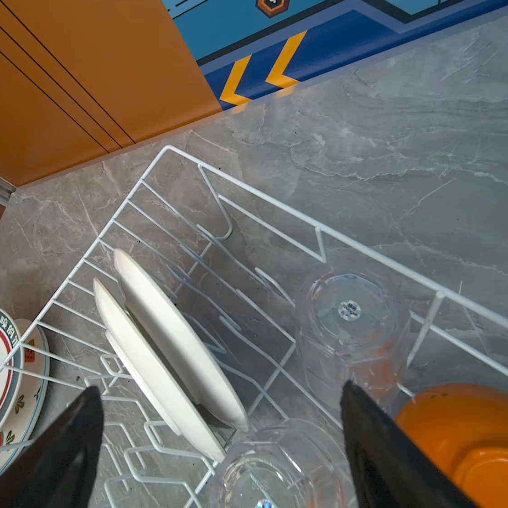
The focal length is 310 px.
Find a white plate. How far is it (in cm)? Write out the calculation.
Position in the image: (151, 307)
Edge pixels: (113, 253), (238, 428)
Apparent size = √((238 − 113)² + (428 − 253)²) = 215 px
Actual size ≈ 14.8 cm
Distance = focal length × actual size ÷ apparent size = 310 × 14.8 ÷ 215 = 21.3 cm
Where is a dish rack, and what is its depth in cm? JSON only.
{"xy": [230, 250], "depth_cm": 39.0}
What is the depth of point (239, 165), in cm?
44.5
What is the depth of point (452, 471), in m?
0.165
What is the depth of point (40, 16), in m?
0.433
